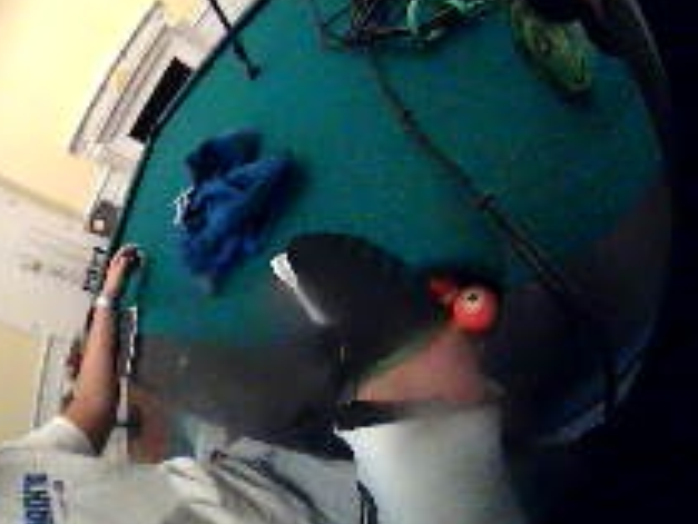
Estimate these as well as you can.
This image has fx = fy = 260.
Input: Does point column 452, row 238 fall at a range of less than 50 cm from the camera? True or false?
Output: true
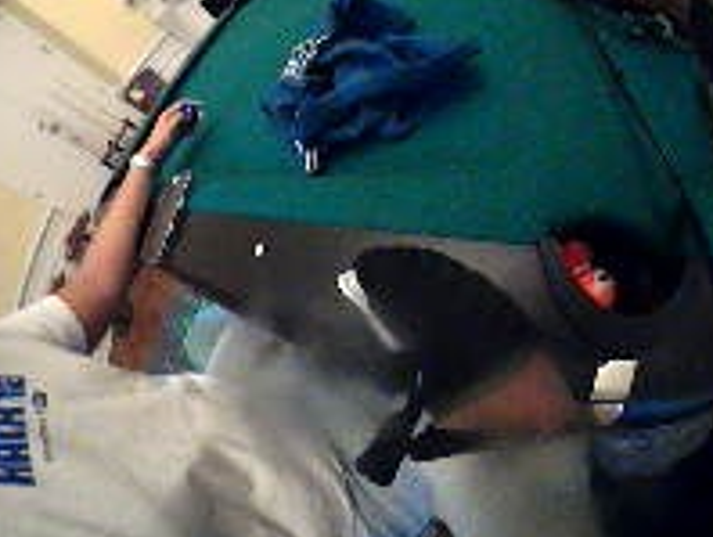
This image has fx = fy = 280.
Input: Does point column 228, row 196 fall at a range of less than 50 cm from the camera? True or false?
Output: true
